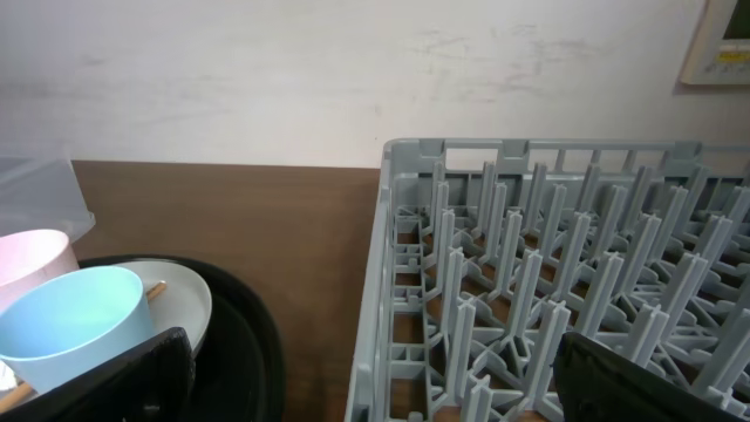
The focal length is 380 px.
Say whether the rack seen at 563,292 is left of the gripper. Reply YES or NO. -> NO
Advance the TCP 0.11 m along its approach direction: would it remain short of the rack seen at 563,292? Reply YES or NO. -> YES
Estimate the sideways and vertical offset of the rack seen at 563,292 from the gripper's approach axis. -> 0.167 m to the right, 0.132 m down
